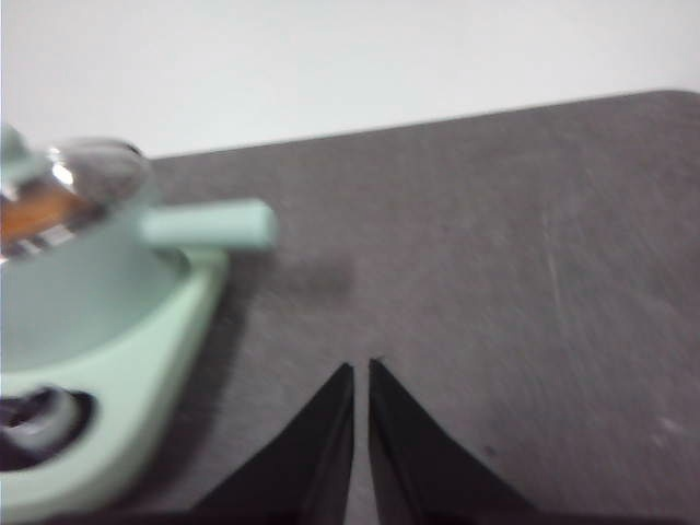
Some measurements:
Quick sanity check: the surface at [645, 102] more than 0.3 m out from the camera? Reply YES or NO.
YES

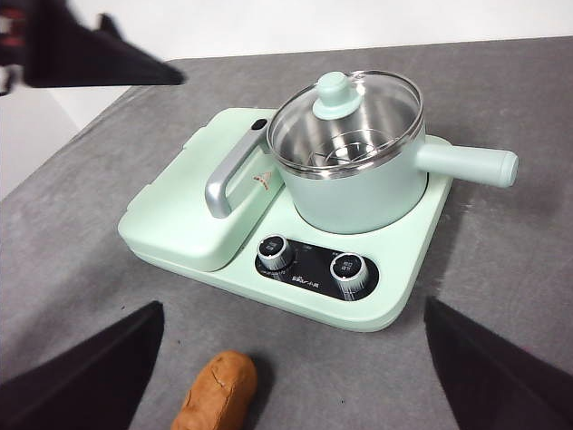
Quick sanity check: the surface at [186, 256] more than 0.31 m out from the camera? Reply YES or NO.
YES

